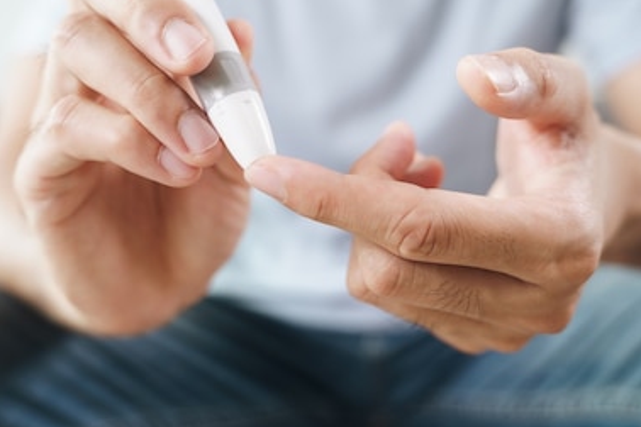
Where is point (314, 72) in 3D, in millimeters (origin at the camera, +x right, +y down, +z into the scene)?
(-4, -85, 555)

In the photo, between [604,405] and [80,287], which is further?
[604,405]

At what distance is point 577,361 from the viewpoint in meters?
0.50

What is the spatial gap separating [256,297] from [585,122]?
0.30m

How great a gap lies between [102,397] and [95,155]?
0.73 feet

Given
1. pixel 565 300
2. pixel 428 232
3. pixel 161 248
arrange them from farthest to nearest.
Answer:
pixel 161 248 > pixel 565 300 > pixel 428 232

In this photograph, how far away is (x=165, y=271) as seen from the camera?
0.41m

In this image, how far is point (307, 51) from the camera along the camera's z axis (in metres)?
0.56

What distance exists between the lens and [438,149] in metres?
0.52

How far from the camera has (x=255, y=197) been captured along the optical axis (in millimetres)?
567

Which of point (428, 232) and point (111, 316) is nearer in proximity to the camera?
point (428, 232)

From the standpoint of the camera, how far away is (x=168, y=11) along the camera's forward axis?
292mm

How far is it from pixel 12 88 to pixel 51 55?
234mm

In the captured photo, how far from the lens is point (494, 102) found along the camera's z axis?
0.29m

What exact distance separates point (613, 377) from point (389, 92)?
207 millimetres

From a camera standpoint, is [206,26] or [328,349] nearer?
[206,26]

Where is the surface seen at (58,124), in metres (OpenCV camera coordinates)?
(-0.09, -0.03, 0.32)

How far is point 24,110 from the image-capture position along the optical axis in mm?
458

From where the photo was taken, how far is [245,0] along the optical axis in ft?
1.84

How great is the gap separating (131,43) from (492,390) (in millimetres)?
310

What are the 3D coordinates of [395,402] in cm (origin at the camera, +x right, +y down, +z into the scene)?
(4, 11, 55)

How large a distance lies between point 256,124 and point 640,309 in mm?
310

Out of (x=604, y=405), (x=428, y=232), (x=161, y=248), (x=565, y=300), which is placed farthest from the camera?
(x=604, y=405)
